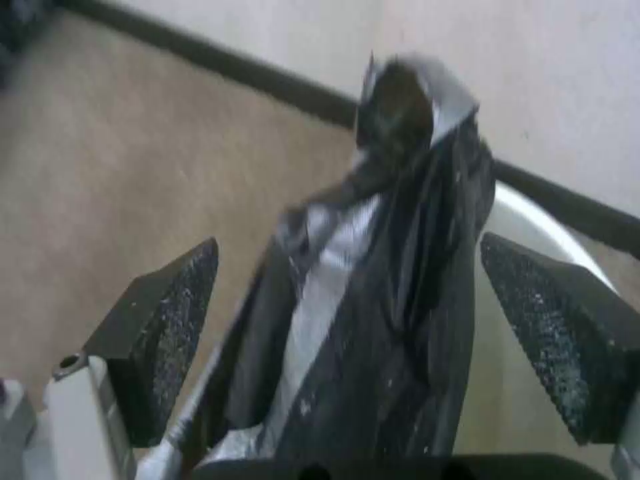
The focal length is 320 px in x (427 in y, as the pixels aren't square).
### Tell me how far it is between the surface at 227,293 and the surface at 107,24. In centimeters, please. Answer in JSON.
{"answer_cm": 46.1}

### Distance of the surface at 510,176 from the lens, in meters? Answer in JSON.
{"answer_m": 0.500}

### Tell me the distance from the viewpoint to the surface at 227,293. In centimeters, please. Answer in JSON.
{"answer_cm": 47.5}

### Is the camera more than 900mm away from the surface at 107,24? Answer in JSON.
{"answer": false}

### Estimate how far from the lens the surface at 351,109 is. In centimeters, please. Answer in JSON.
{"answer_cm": 52.8}

